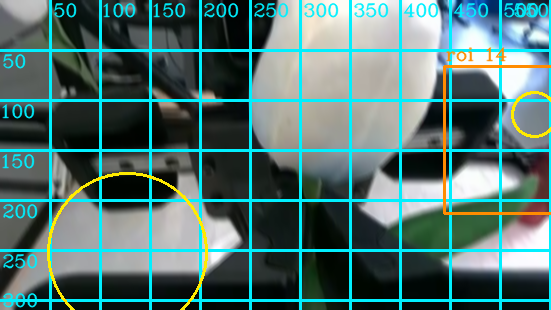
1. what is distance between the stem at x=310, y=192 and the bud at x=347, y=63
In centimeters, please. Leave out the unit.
3.7
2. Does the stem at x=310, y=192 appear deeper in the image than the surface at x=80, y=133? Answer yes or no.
no
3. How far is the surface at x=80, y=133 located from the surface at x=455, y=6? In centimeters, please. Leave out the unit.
485.8
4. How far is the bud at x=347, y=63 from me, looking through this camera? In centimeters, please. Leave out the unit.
7.8
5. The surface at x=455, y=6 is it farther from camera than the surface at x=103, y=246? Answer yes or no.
yes
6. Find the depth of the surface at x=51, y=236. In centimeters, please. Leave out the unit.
43.0
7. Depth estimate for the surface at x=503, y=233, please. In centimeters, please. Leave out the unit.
48.7
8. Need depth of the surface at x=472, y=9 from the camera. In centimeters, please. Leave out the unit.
435.3
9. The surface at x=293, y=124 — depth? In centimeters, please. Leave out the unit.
8.6
